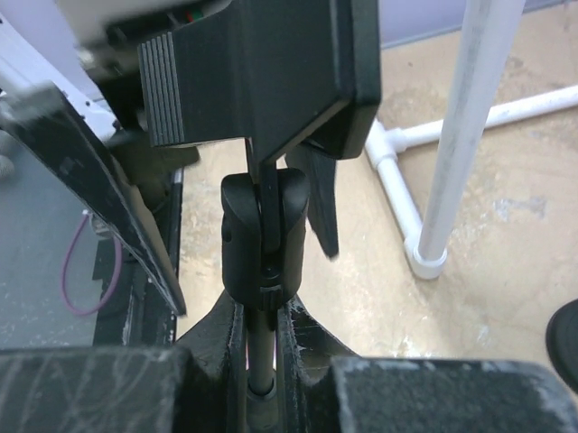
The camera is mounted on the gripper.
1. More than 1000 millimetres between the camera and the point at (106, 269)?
No.
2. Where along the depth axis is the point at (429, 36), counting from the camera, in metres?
Approx. 0.680 metres.
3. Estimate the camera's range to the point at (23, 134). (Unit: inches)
Approx. 5.0 inches.
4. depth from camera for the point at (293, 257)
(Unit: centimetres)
Approx. 10.5 centimetres.
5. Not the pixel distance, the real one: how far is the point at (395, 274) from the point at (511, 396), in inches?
Approx. 17.7 inches.
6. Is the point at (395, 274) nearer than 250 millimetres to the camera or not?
No.
